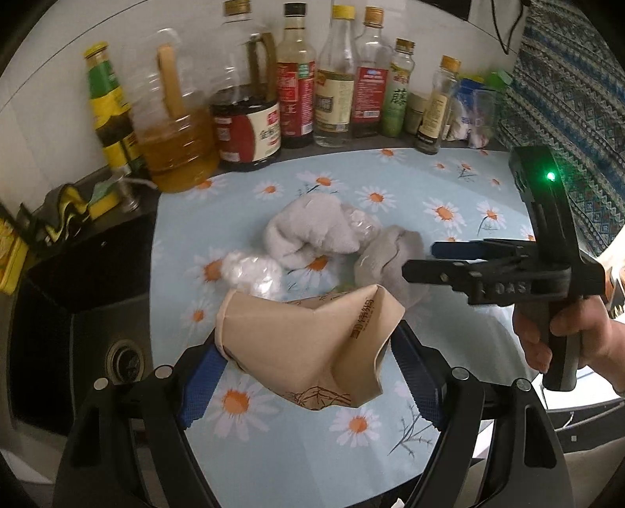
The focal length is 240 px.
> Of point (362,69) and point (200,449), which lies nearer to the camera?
point (200,449)
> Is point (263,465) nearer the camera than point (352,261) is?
yes
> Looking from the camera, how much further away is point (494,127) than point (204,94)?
20.1 centimeters
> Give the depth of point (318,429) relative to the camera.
15.9 centimeters
